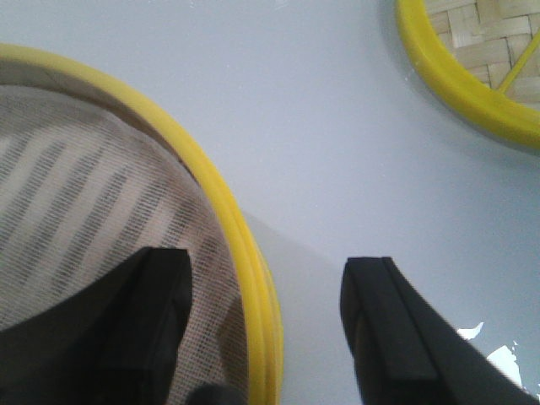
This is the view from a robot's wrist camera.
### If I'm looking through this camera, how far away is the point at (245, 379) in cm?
About 15.9 centimetres.

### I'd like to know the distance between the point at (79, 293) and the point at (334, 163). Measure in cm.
About 20.2 centimetres.

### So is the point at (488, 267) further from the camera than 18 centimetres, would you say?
Yes.

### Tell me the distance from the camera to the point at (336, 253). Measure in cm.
About 24.9 centimetres.

